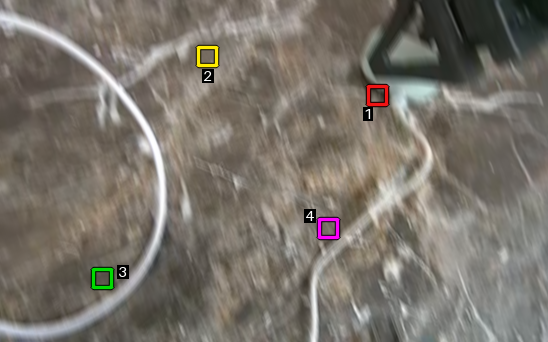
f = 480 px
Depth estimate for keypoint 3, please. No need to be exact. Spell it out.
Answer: twenty-six centimetres
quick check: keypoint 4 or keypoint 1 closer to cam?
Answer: keypoint 4
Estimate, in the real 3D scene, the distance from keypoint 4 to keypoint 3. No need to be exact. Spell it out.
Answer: thirteen centimetres
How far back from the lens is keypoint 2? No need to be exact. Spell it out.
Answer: thirty-three centimetres
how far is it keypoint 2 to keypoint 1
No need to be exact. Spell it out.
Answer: twelve centimetres
